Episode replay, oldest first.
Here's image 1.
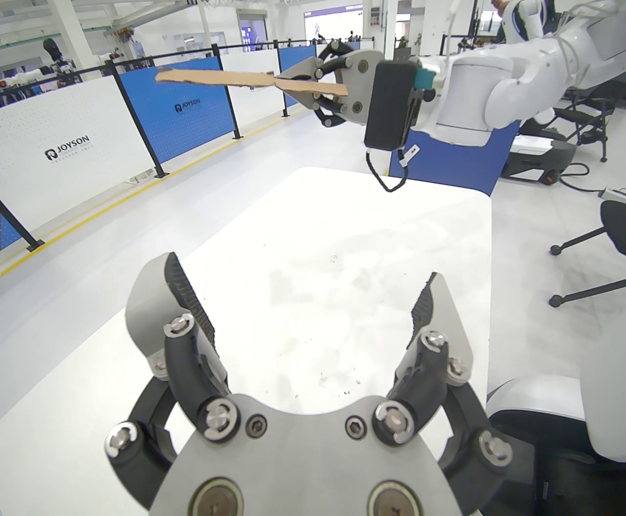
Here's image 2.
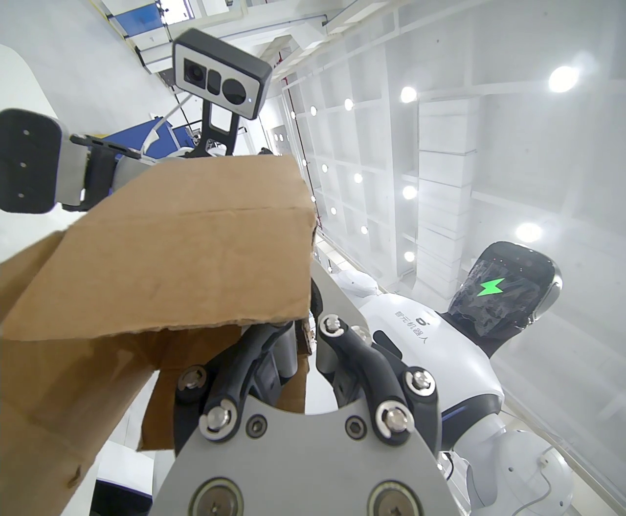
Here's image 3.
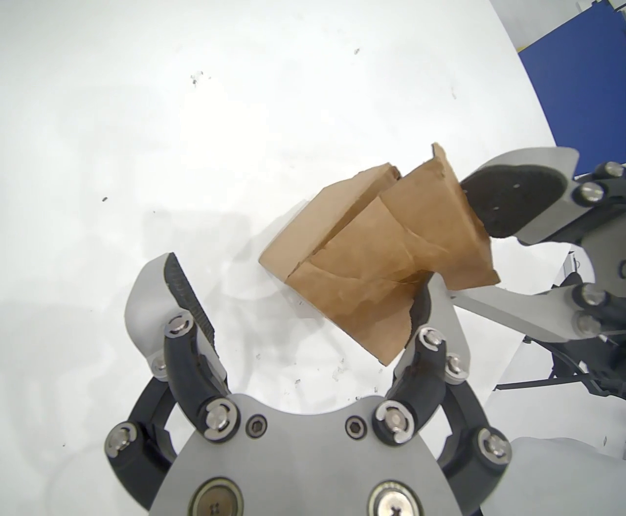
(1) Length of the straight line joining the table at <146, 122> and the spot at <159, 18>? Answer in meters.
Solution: Just about 0.09 m.
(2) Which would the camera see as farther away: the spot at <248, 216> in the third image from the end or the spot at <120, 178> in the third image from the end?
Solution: It's the spot at <120, 178> in the third image from the end.
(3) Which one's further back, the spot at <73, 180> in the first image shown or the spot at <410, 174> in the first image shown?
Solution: It's the spot at <73, 180> in the first image shown.
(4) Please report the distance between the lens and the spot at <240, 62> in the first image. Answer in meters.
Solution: That's 3.27 m.
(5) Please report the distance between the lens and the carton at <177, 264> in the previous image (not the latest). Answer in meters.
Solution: Depth: 0.07 m.
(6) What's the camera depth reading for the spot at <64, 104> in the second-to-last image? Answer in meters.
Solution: Approximately 1.76 m.
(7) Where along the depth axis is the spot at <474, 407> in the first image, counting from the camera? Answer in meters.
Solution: The spot at <474, 407> in the first image sits about 0.07 m away.
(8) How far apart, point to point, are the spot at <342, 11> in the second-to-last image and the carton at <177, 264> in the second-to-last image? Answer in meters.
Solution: About 5.94 m.
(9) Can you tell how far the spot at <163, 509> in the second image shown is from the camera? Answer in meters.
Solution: 0.04 m, roughly.
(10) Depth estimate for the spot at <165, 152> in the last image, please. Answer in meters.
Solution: The depth is 0.16 m.
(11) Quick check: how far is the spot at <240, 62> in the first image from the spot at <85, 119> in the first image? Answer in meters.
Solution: It comes to 2.31 m.
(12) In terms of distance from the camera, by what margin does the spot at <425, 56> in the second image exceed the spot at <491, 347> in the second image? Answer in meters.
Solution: The spot at <425, 56> in the second image is farther by 3.21 m.
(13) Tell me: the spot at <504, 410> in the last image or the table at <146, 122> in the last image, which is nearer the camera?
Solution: The table at <146, 122> in the last image is the nearer one.
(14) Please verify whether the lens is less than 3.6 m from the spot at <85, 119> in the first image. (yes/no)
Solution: yes
